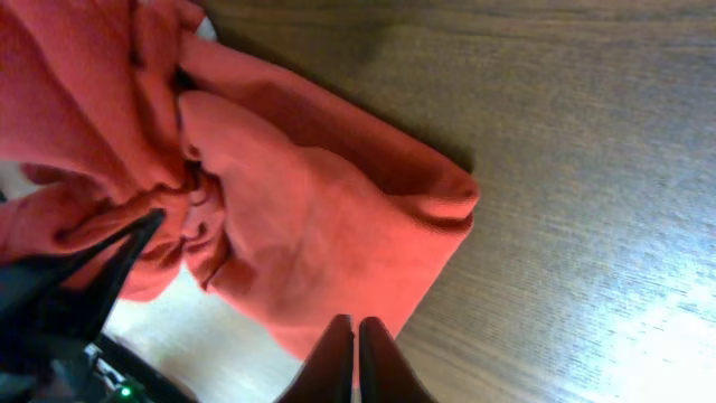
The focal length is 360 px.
Camera distance of point column 46, row 331? A rough figure will do.
Answer: Looks like 6 inches.
Camera distance of point column 410, row 149? A rough figure will do.
Answer: Looks like 6 inches.
Camera distance of point column 346, row 340? A rough figure will do.
Answer: Looks like 3 inches.
Camera distance of point column 682, row 341? A rough figure will do.
Answer: Looks like 5 inches.
Camera distance of point column 157, row 378? A rough figure will do.
Answer: Looks like 21 inches.
Camera distance of point column 663, row 364? A rough figure will do.
Answer: Looks like 5 inches.
